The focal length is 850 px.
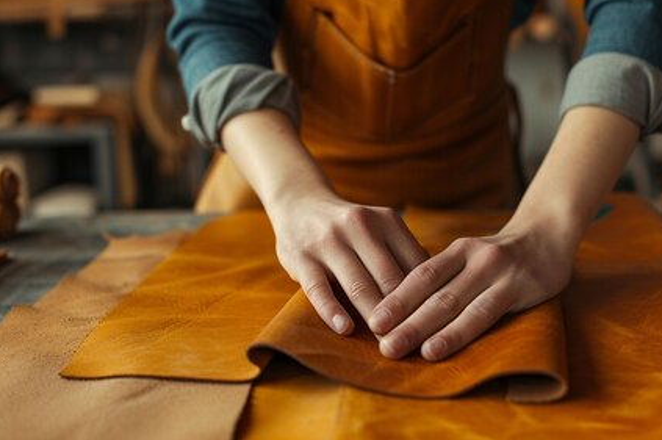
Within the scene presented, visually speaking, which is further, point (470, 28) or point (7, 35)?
point (7, 35)

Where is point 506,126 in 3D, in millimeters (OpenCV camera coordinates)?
(355, -190, 1711)

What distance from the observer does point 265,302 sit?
1.01 meters

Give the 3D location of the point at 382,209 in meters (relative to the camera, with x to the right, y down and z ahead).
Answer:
(0.06, -0.01, 1.01)

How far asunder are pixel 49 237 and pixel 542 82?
161 inches

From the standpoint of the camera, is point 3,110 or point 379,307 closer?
point 379,307

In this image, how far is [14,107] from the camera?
4.26 meters

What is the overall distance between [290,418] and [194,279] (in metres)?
0.39

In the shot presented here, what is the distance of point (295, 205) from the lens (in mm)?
1057

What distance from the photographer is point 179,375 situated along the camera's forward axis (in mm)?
808

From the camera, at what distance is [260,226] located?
1.36 metres

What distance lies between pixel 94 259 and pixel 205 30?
39 centimetres

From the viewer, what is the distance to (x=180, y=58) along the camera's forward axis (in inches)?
55.3

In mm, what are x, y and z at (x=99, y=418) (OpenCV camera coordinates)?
(-197, 170, 736)

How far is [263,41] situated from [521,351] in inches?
32.6

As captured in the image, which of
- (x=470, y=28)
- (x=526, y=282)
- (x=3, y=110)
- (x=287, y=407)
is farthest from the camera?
(x=3, y=110)

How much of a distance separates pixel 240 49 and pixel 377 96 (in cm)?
27

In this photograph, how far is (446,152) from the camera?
1.61 metres

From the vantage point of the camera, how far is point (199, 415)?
29.0 inches

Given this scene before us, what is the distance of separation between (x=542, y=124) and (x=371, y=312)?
14.7ft

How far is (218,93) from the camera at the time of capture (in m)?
1.25

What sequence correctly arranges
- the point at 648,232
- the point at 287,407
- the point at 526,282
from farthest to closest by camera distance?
the point at 648,232 → the point at 526,282 → the point at 287,407

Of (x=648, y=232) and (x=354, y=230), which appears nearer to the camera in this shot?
(x=354, y=230)
